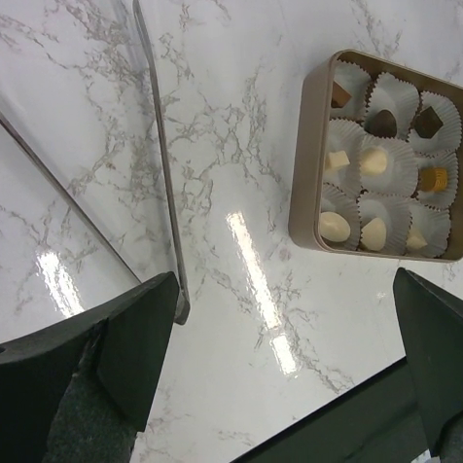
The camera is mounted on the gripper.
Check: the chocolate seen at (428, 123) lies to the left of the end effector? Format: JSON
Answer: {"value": false}
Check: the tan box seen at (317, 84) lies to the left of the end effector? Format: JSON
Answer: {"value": false}
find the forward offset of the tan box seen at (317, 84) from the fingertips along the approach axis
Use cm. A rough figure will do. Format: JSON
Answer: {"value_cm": 25}
